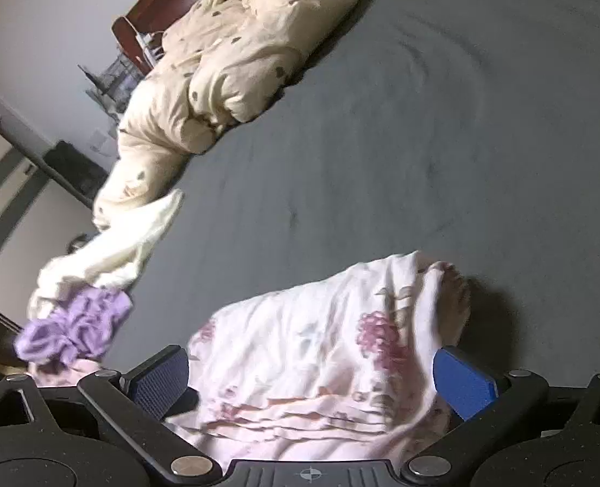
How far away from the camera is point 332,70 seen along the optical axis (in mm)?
662

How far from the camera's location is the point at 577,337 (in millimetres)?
170

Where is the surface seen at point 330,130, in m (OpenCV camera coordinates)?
(0.039, -0.146, 0.514)

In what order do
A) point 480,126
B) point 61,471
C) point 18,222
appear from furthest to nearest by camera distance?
1. point 18,222
2. point 480,126
3. point 61,471

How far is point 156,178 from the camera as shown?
88.6cm

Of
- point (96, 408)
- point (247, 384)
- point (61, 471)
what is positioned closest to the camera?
point (61, 471)

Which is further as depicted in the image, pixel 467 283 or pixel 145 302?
pixel 145 302

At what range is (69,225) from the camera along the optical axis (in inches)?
88.72

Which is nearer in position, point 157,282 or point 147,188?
point 157,282

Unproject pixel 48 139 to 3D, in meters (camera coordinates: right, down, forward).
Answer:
(-1.707, -0.707, 2.306)

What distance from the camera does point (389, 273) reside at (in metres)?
0.217

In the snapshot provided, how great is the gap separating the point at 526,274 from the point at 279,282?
0.231 m

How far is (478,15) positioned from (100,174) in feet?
8.363

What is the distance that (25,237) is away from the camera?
1.971 metres

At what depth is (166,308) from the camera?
20.82 inches

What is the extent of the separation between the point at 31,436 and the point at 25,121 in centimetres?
294.5

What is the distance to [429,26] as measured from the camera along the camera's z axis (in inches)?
20.23

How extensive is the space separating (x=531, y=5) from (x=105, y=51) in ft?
7.299

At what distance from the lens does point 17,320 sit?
1.724 m

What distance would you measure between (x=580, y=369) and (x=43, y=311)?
0.865 m

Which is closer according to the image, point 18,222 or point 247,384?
point 247,384

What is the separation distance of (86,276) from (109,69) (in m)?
1.802

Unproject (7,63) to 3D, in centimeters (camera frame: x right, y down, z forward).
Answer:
(-186.7, -115.5, 190.0)
